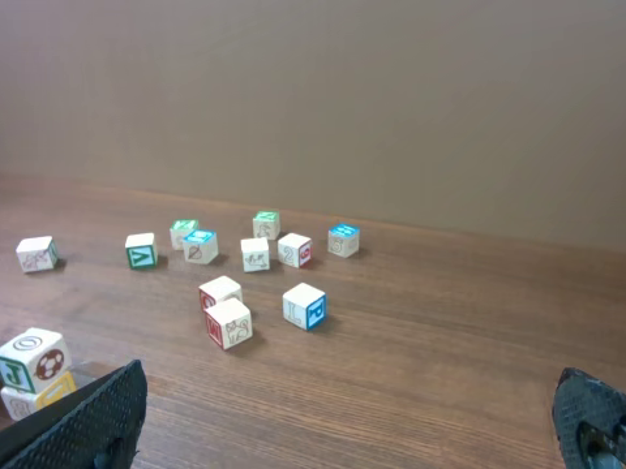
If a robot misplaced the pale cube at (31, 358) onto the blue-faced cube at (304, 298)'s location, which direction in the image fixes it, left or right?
Left
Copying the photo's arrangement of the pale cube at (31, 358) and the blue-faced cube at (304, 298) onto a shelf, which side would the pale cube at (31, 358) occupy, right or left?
Left
